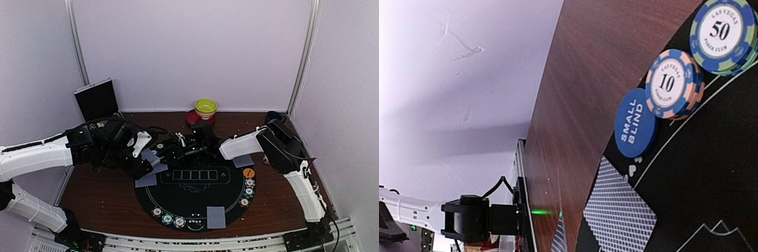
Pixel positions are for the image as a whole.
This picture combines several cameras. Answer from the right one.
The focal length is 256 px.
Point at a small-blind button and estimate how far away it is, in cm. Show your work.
Location: (635, 123)
Edges: (633, 157), (638, 88)
Size in pixels = sqrt((638 - 633)^2 + (157 - 88)^2) = 69 px
True size ≈ 4.7 cm
Depth = focal length * true size / size in pixels = 256 * 4.7 / 69 = 17.4 cm
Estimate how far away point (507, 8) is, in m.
0.45
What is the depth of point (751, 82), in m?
0.09
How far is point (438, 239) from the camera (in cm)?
324.0
